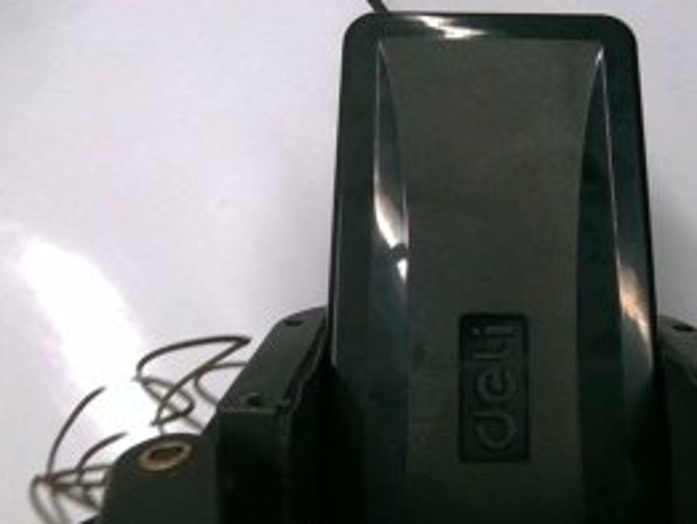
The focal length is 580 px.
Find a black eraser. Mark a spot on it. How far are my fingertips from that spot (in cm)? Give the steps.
Where the fingertips would meet: pixel (466, 341), depth ≈ 11.2 cm
Black eraser: pixel (495, 319), depth ≈ 7.5 cm
Forward = object depth − fingertip depth = 7.5 − 11.2 = -3.7 cm
Right of the fingertips ≈ 0.1 cm
Down from the fingertips ≈ -0.5 cm
Total distance = √(forward² + right² + down²) = √((-3.7)² + 0.1² + (-0.5)²) = 3.7 cm
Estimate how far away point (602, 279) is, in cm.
7.6
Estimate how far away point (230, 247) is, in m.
0.142
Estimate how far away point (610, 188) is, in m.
0.079
